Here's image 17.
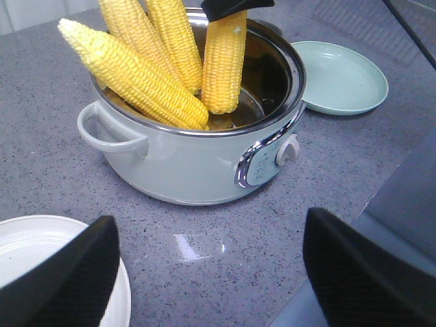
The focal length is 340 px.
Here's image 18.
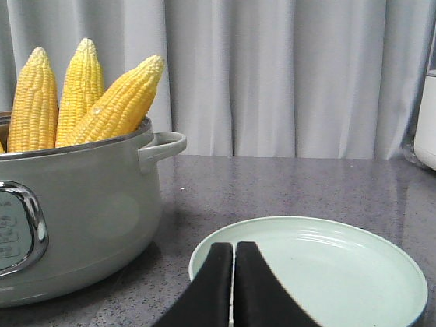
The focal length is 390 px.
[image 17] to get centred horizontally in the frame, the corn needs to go right.
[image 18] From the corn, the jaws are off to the right as seen in the photo.
